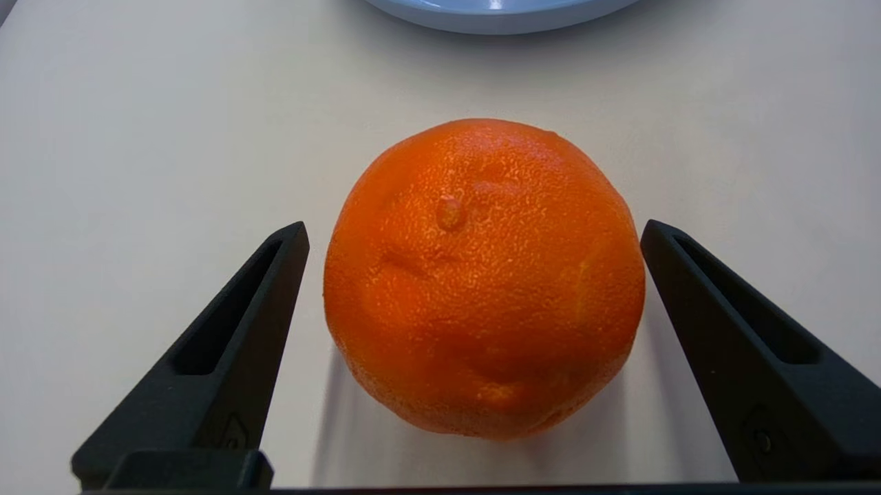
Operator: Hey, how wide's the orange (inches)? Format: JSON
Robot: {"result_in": 2.5}
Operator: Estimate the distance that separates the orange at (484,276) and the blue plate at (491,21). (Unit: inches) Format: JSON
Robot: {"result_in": 5.1}
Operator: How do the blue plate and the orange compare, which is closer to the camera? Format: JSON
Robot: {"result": "orange"}
